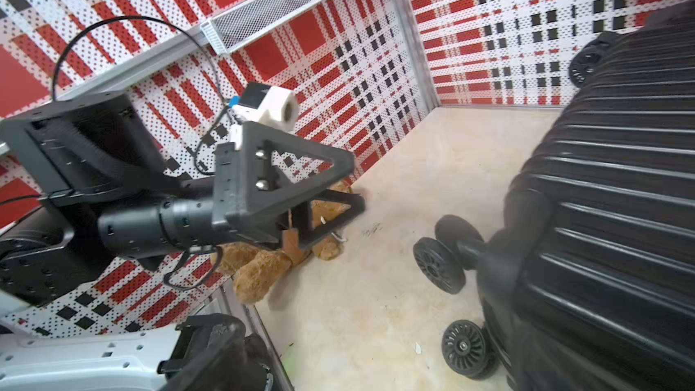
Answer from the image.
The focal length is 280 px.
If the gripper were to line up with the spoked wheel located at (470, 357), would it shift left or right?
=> right
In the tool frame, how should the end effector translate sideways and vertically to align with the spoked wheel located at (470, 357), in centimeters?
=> right: 10.4, down: 19.3
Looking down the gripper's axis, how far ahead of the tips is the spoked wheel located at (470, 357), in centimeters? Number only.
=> 13.3
